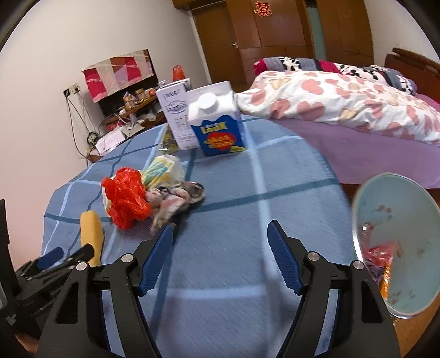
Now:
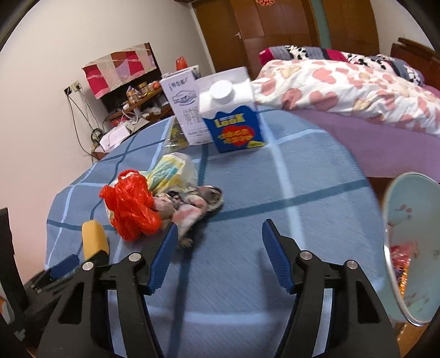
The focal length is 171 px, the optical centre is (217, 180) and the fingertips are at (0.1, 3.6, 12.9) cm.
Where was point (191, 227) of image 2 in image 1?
[175, 212]
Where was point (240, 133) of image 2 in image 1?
[223, 139]
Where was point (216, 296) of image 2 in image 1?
[195, 275]
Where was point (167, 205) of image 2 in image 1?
[157, 197]
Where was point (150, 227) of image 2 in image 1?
[142, 212]
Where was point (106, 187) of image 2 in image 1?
[106, 179]
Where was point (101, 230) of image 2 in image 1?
[97, 221]
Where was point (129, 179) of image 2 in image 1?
[127, 173]
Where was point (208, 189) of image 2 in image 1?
[191, 184]
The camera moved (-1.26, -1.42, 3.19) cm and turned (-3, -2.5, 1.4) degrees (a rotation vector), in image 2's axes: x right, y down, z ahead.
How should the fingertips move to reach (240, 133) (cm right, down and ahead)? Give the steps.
Match in image 1: (223, 139)
Lens distortion: small
With the camera's turn undone = (223, 139) rotated by (3, 2.5, -1.4) degrees = (229, 129)
Parallax in x = 229 − 240 = -11 px
Pixels from centre = 229 − 217 = 12 px
Depth = (focal length × move right − pixels from centre × move ahead) ÷ parallax = (171 × (-1.26) − 12 × 3.19) ÷ (-11) = (-215.46 − 38.28) ÷ (-11) = -253.74 ÷ (-11) = 23.1 cm
Right of the camera ≈ 3.1 cm
Down from the camera ≈ -6.5 cm
Offset = (right, down, depth) − fingertips = (3.1, -6.5, 23.1) − (0.1, 3.6, 12.9) = (3.0, -10.1, 10.2) cm
Between the fingers? no
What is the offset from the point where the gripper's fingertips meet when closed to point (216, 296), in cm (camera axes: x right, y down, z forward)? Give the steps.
Match in image 1: (195, 275)
Lens distortion: too large to triangulate
Depth ≈ 11.9 cm
Right of the camera ≈ -0.1 cm
Down from the camera ≈ 9.7 cm
Offset = (right, down, depth) − fingertips = (-0.1, 9.7, 11.9) − (0.1, 3.6, 12.9) = (-0.2, 6.1, -1.0) cm
Between the fingers? no
